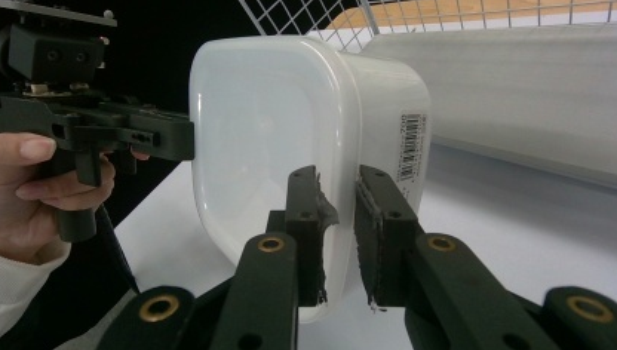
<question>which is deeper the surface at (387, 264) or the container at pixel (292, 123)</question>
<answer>The container at pixel (292, 123)</answer>
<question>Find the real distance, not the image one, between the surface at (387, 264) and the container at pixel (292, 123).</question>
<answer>7.4 cm</answer>
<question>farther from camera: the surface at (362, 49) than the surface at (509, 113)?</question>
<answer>Yep</answer>
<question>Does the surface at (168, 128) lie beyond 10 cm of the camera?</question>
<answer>Yep</answer>
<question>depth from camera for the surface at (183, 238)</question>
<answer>41.0 cm</answer>
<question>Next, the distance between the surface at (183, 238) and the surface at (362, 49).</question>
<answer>35.0 cm</answer>
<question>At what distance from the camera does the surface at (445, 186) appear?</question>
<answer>27.2 cm</answer>
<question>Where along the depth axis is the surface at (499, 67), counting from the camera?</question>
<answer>30.1 cm</answer>
